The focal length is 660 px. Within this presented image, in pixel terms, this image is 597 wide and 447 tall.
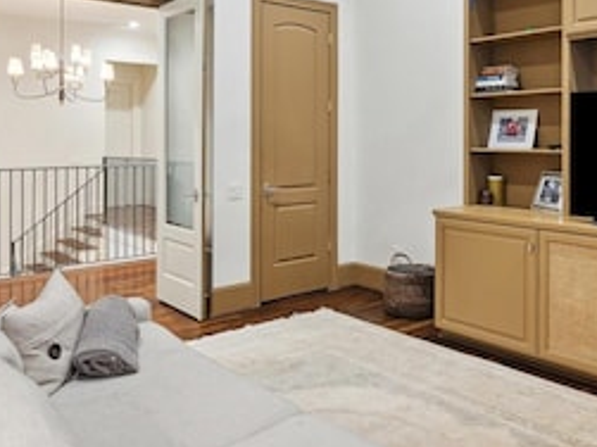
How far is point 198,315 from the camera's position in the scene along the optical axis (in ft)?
15.9

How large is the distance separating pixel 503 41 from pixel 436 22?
0.72 meters

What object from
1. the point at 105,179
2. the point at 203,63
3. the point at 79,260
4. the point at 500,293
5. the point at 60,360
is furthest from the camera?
the point at 105,179

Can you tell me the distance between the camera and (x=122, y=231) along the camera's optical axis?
8.83 meters

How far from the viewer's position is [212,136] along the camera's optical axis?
4778 mm

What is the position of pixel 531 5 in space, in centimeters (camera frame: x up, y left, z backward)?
(140, -151, -402)

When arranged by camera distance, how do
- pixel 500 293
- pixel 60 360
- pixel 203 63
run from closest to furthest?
1. pixel 60 360
2. pixel 500 293
3. pixel 203 63

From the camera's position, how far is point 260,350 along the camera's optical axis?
3.96m

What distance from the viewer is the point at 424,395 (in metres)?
3.28

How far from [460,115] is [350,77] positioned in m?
1.24

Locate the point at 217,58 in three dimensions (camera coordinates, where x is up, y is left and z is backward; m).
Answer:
(1.20, 0.56, -4.72)

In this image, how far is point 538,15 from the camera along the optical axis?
3989 millimetres

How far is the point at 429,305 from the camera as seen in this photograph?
4.61 metres

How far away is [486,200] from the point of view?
427 cm

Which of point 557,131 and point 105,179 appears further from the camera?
point 105,179

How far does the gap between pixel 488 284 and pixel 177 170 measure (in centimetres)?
265

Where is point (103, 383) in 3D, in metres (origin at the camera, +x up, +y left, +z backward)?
(-0.52, 0.64, -2.33)

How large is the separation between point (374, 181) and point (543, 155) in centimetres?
164

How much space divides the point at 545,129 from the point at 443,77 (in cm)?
100

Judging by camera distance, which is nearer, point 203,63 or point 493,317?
point 493,317

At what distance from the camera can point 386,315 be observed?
476cm

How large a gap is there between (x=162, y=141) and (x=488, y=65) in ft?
8.71

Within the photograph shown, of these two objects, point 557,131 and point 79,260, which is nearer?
point 557,131
